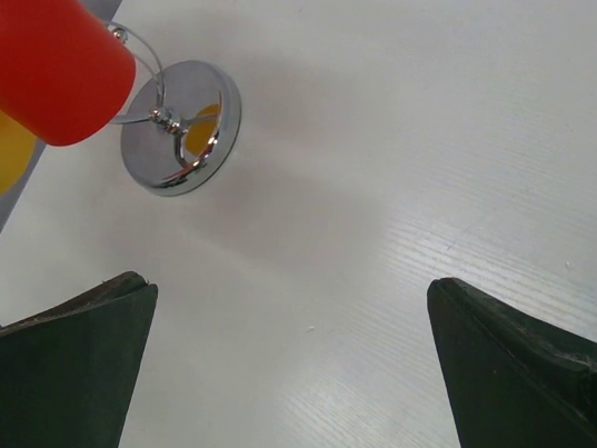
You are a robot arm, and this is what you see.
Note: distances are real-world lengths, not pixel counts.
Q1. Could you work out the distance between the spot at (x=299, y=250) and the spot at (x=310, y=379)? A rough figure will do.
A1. 106 mm.

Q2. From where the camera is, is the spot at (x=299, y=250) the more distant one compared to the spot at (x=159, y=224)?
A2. No.

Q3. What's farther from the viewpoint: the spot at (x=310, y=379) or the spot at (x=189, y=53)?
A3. The spot at (x=189, y=53).

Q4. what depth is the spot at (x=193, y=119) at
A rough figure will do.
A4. 479 mm.

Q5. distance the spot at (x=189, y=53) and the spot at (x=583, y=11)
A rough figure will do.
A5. 385 mm.

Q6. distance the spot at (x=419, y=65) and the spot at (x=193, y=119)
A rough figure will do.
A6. 221 mm.

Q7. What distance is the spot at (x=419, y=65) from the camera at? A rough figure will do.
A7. 407 mm.

